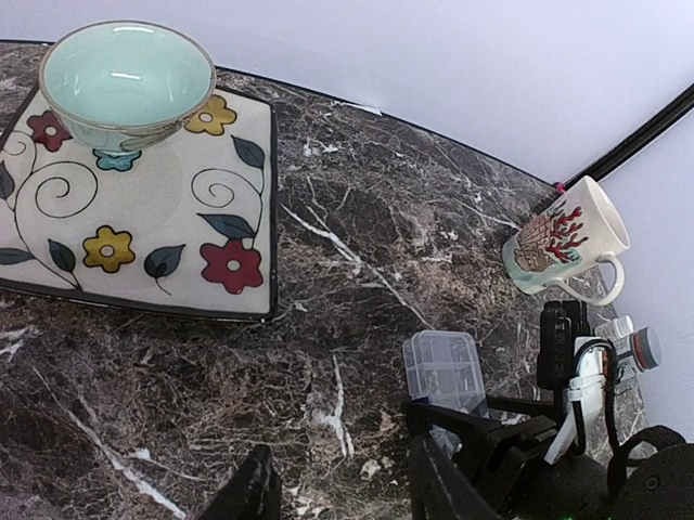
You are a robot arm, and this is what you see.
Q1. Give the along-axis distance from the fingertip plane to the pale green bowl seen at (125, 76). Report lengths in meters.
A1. About 0.188 m

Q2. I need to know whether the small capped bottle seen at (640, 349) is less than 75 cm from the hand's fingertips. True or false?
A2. True

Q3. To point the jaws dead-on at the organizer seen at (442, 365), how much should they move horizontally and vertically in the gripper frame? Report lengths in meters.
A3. 0.082 m to the right, 0.107 m down

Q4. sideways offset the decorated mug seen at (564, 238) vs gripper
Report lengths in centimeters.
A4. 23.3 cm to the right

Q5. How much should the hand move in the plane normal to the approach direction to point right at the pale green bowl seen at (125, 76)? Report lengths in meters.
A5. 0.158 m to the left, 0.122 m up

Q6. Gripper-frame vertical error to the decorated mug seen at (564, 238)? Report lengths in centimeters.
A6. 3.0 cm down

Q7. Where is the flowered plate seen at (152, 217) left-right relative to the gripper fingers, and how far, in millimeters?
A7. 124 mm to the left

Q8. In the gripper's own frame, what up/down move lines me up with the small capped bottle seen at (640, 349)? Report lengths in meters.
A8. 0.139 m down

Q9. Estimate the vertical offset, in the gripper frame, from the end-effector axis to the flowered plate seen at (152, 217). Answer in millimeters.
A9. 24 mm up

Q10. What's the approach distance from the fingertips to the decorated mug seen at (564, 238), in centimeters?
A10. About 25.9 cm

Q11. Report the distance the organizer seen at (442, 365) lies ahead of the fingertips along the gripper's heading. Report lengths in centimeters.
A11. About 16.6 cm

